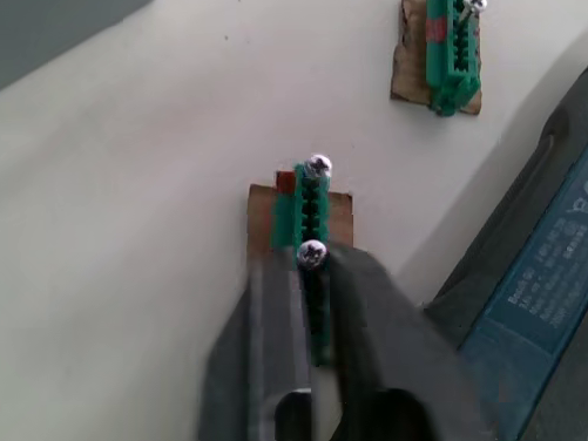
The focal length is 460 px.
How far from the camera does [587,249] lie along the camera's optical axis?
95 mm

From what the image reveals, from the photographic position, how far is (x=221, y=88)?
0.136 metres

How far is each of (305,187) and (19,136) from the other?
0.272 ft

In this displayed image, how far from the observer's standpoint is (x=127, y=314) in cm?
11.2

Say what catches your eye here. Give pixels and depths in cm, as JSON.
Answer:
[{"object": "small green screw blocks", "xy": [308, 225], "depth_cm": 10.9}]

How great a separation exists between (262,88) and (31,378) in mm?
99

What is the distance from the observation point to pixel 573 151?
0.108 m

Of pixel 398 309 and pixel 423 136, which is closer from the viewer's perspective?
pixel 398 309

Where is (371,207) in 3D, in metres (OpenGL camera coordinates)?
(0.021, 0.004, -0.126)

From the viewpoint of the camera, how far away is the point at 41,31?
12.1 centimetres

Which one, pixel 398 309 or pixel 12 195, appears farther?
pixel 12 195

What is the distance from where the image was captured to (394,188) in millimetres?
129

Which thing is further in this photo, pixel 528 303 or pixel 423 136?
pixel 423 136

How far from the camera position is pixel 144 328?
0.111m

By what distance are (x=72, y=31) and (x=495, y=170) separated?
12.7 cm

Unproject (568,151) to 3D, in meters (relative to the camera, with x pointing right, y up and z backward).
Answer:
(0.064, 0.016, -0.109)

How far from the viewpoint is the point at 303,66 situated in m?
0.140

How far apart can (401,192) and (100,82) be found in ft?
0.307
